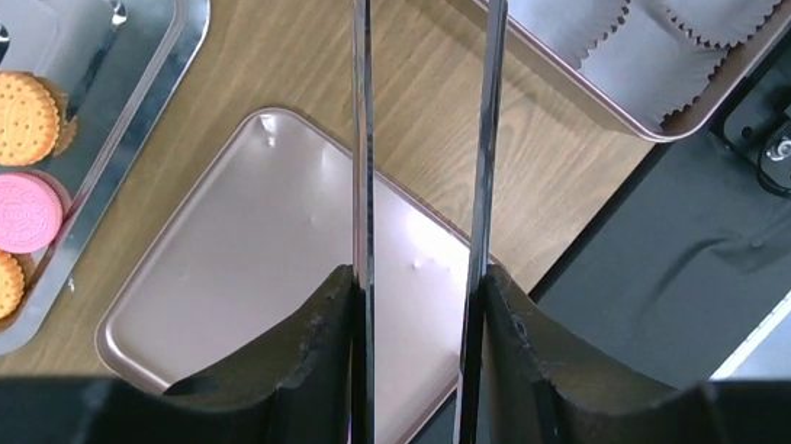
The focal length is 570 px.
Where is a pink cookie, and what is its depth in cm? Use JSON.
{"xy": [18, 209], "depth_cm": 30.4}
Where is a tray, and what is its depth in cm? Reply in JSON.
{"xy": [95, 6], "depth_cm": 28.9}
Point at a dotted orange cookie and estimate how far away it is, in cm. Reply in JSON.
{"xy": [10, 122], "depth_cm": 28.8}
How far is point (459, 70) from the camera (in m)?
0.304
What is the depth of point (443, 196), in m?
0.320
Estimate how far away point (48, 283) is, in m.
0.312
